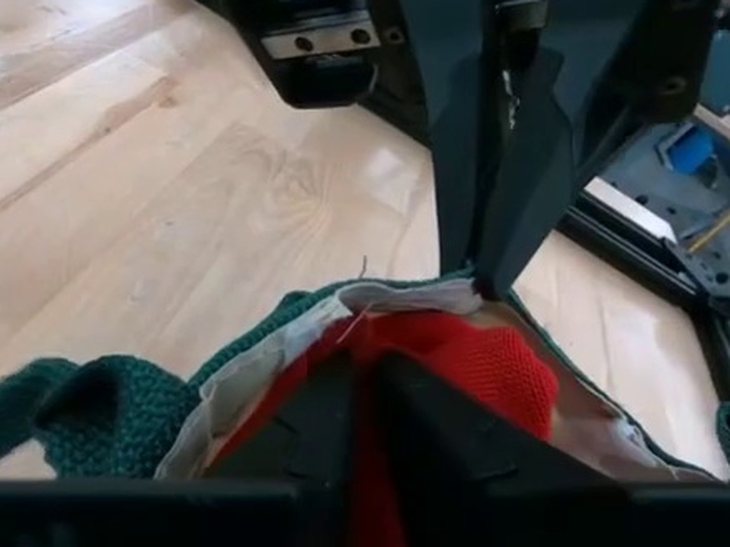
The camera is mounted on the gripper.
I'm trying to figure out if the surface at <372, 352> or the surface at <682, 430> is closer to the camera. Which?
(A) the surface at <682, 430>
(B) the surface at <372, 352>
B
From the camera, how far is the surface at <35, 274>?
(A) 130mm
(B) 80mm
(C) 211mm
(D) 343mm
C
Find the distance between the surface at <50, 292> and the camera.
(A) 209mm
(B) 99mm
A
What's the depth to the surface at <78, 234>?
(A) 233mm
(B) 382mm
A
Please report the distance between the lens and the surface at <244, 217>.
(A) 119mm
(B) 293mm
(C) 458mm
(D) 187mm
B
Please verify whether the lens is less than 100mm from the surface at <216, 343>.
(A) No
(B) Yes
A
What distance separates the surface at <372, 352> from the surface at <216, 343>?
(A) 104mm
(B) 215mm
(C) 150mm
C
